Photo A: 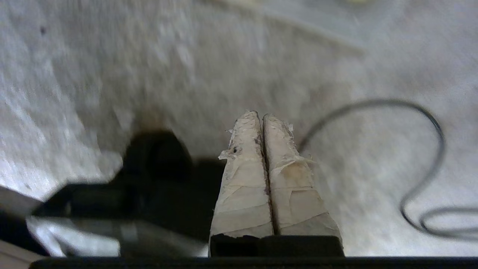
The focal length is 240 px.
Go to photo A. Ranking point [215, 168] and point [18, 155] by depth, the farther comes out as point [18, 155].
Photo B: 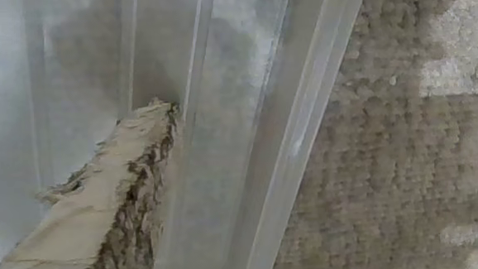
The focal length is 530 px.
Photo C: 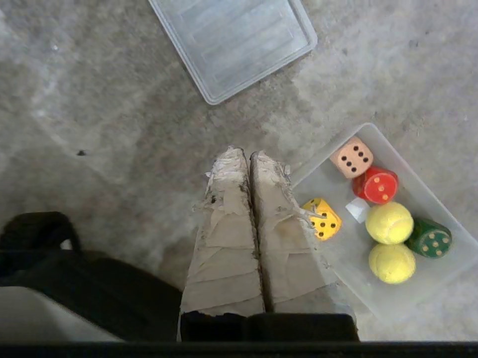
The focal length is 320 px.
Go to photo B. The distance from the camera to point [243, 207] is 150 millimetres.
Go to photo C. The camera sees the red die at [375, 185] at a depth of 465 millimetres.
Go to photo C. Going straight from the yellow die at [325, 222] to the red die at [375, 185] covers 88 millimetres.
